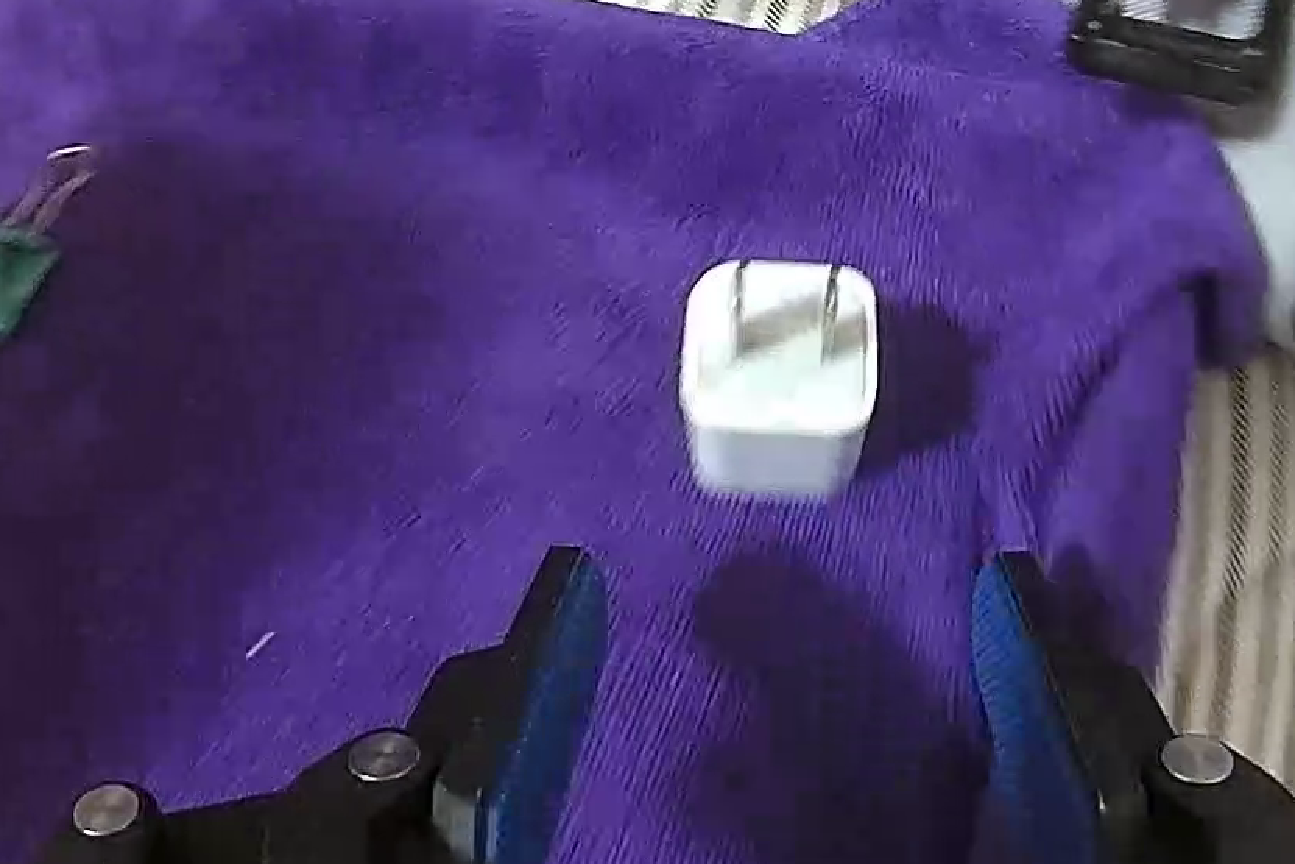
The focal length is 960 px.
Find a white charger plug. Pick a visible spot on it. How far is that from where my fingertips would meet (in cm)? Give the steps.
Where the fingertips would meet: pixel (797, 593), depth ~ 12.9 cm
White charger plug: pixel (783, 356), depth ~ 13.6 cm
Ahead = object depth - fingertip depth = 13.6 - 12.9 = 0.7 cm
Right of the fingertips ~ -0.2 cm
Down from the fingertips ~ -3.3 cm
Straight-line distance = sqrt(ahead**2 + right**2 + down**2) = sqrt(0.7**2 + (-0.2)**2 + (-3.3)**2) = 3.4 cm
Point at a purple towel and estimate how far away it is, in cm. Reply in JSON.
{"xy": [349, 342], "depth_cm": 16.6}
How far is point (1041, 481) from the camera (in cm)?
14.7
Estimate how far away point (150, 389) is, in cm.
15.9
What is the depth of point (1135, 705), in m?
0.084
